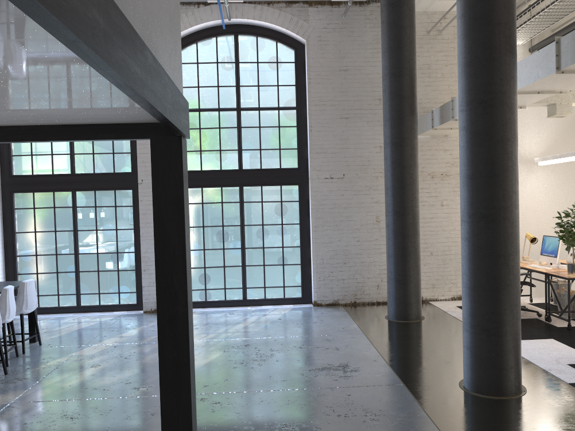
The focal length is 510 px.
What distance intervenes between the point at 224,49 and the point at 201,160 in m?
2.05

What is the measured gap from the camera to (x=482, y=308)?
4707 mm

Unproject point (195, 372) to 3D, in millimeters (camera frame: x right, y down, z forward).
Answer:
(-1018, 1749, 5640)

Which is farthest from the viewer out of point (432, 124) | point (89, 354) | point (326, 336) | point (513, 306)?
point (432, 124)

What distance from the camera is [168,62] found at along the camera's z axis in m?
2.30

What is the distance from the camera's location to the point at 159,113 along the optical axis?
1.98 meters

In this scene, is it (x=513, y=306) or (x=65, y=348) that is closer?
(x=513, y=306)

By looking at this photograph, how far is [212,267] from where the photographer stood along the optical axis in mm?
9335

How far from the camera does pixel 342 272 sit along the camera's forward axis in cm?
913

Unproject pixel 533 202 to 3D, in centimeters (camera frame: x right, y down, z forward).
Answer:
(448, -23, 927)

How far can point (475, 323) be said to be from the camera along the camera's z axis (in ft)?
15.6

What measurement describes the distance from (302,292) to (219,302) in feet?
5.01

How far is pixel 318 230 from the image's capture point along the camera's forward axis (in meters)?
9.10

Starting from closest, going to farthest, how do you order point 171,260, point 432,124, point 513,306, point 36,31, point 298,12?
point 36,31
point 171,260
point 513,306
point 432,124
point 298,12

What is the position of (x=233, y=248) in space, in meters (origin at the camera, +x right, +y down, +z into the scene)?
(-0.99, 0.60, 9.35)

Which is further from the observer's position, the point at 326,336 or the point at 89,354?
the point at 326,336

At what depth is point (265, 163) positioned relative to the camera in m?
9.36

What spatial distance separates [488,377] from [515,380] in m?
0.25

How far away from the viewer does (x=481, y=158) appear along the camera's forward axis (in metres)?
4.67

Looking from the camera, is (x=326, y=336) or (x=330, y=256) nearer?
(x=326, y=336)

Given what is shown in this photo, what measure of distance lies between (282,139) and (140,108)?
715 cm

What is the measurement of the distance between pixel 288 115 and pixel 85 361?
17.7 ft

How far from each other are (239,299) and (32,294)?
12.0ft
